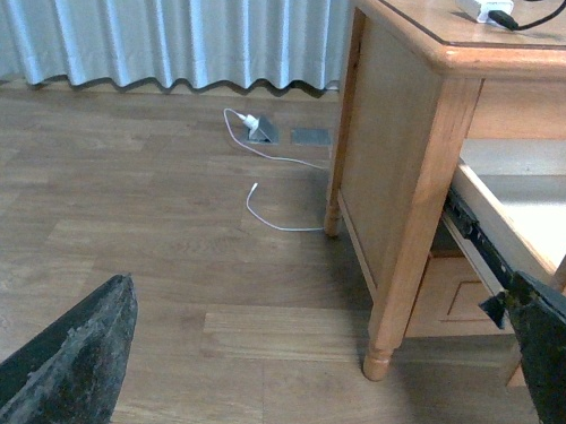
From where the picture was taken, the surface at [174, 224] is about 100.7 cm away.
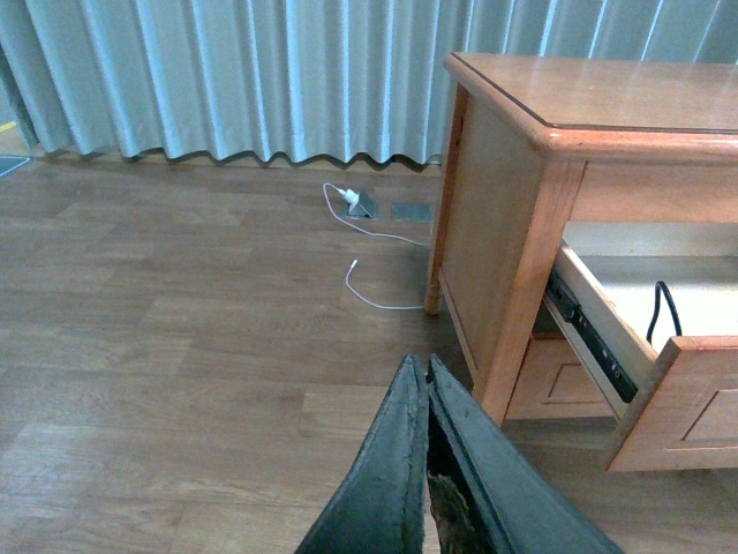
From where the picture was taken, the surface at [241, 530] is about 60.7 cm away.
